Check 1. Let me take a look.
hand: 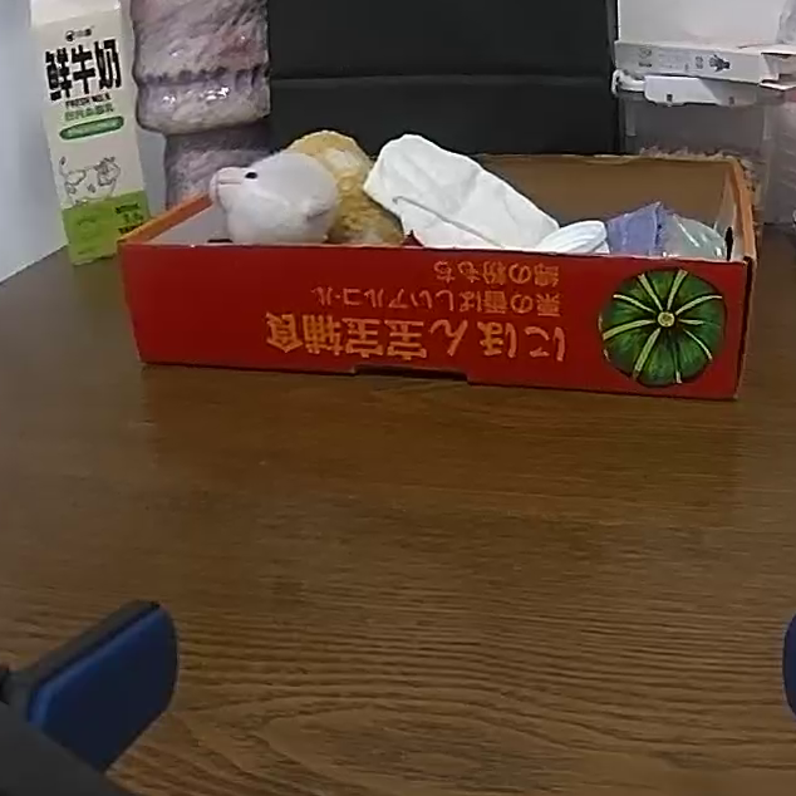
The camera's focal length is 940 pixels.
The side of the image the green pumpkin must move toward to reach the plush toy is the left.
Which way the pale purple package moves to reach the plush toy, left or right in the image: left.
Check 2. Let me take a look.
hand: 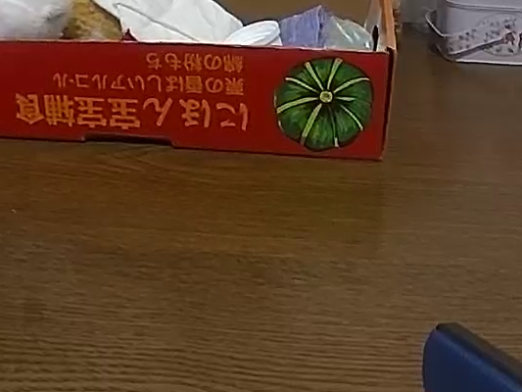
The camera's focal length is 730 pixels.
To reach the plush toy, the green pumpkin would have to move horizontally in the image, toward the left.
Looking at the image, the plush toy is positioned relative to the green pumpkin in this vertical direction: up.
